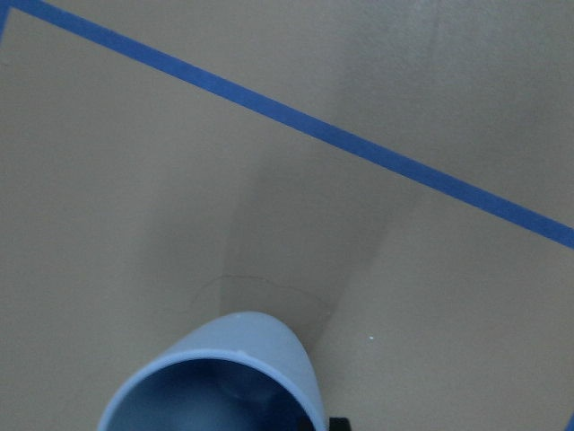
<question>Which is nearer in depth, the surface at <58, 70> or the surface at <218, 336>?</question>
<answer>The surface at <218, 336></answer>
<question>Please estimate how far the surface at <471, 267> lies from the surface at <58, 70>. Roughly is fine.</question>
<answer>10 inches</answer>
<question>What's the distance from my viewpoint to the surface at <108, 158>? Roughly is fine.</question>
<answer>10 inches</answer>
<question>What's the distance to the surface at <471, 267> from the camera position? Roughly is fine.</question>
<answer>9 inches</answer>
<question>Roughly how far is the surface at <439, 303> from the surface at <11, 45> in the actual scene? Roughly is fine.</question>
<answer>12 inches</answer>
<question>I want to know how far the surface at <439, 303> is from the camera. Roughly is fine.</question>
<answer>9 inches</answer>
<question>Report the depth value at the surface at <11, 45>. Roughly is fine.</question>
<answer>10 inches</answer>
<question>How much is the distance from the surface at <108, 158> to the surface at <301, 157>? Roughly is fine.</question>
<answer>5 inches</answer>
